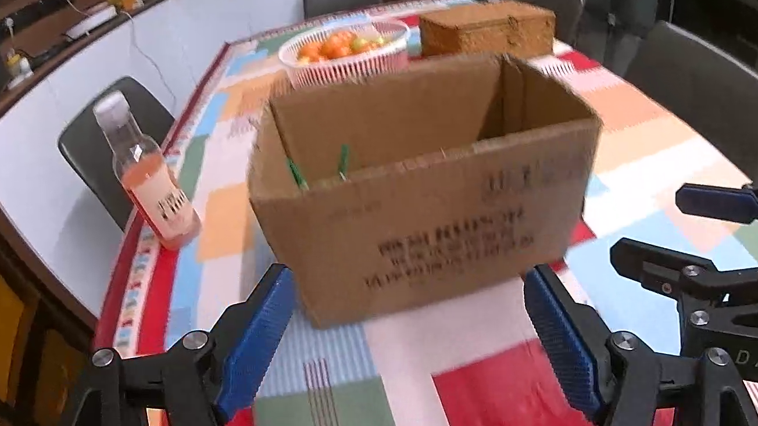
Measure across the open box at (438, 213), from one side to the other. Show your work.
True span ≈ 20.4 cm
Opposite edges: (403, 68), (459, 296)
Apparent span = sqrt((459 - 403)^2 + (296 - 68)^2) = 235 px
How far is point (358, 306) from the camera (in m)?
0.264
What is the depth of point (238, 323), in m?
0.084
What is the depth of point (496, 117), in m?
0.361
